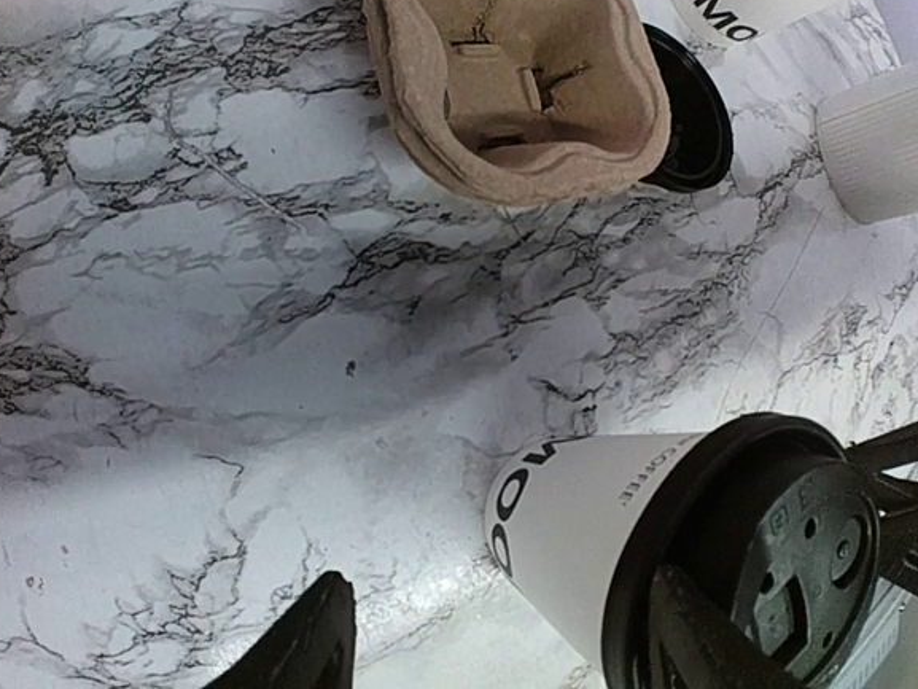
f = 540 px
Q1. Which way would a fan aimed from the brown pulp cup carrier at the black lid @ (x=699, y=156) push the air, left or right as seen by the camera?
A1. Right.

Q2. On a slide of this picture viewed from its reverse side, which way from the black lid is the brown pulp cup carrier, right or left?
A2. Right.

